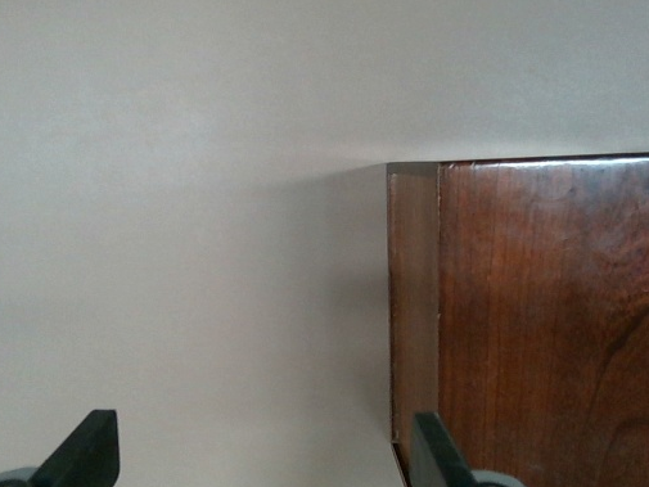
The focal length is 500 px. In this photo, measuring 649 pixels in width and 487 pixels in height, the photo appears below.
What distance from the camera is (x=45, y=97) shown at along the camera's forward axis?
53.4 cm

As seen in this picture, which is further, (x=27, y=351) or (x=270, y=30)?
(x=27, y=351)

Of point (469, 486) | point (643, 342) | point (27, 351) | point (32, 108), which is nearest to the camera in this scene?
point (469, 486)

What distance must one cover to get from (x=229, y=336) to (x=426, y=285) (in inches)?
10.90

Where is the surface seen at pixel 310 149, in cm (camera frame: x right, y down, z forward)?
(-1.6, -10.5, 55.9)

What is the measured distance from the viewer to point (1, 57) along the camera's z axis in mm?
525

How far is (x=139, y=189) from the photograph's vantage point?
55.5 cm

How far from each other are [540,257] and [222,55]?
382 mm

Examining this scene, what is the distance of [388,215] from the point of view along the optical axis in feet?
1.846

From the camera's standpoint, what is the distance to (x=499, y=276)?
372 mm

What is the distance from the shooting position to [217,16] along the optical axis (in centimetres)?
53.2

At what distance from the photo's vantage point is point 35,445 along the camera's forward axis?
0.594m

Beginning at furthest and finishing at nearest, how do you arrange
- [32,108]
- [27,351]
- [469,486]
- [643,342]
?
[27,351] > [32,108] > [643,342] > [469,486]

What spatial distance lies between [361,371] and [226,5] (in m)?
0.443

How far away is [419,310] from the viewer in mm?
435

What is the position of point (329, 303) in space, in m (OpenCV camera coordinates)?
(0.005, 0.071, 0.587)

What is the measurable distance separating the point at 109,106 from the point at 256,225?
0.209 meters

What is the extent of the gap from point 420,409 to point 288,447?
9.39 inches

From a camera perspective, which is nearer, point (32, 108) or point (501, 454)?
point (501, 454)

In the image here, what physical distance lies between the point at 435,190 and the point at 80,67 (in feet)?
1.362

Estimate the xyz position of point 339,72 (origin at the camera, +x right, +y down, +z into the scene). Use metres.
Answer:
(0.016, -0.187, 0.548)

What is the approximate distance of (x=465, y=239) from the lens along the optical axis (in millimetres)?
365

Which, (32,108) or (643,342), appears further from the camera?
(32,108)
